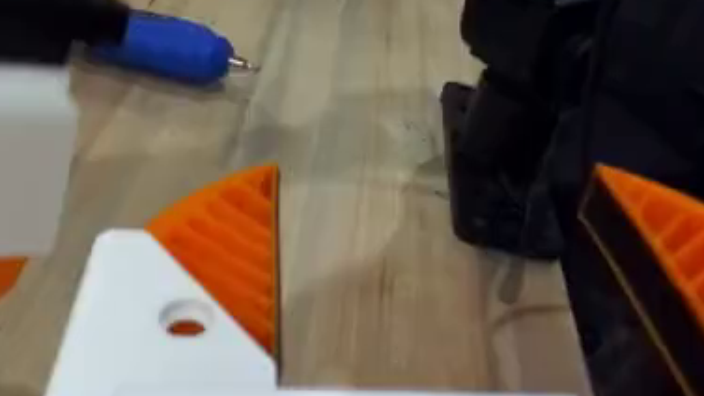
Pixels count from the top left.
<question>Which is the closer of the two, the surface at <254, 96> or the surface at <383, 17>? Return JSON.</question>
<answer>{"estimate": "surface at <254, 96>"}</answer>
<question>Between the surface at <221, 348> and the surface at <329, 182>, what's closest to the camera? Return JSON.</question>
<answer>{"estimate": "surface at <221, 348>"}</answer>
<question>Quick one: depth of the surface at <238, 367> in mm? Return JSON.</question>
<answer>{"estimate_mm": 99}</answer>
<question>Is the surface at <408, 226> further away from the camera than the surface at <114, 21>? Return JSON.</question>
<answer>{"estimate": true}</answer>
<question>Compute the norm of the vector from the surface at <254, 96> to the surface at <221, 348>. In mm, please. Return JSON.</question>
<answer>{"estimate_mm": 446}</answer>
